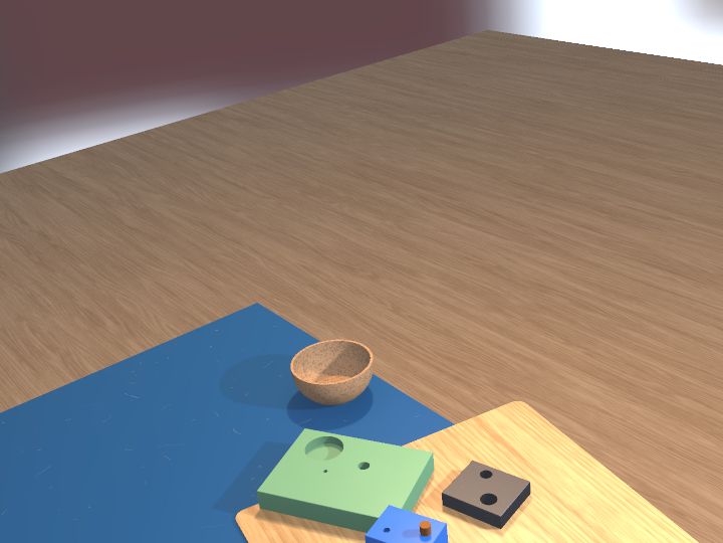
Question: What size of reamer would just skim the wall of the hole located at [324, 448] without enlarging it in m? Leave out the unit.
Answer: 0.045

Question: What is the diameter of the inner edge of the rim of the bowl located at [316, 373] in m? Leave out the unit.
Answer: 0.099

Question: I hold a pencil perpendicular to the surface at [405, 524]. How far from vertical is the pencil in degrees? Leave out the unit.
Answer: 0

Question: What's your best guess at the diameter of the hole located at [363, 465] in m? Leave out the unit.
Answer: 0.013

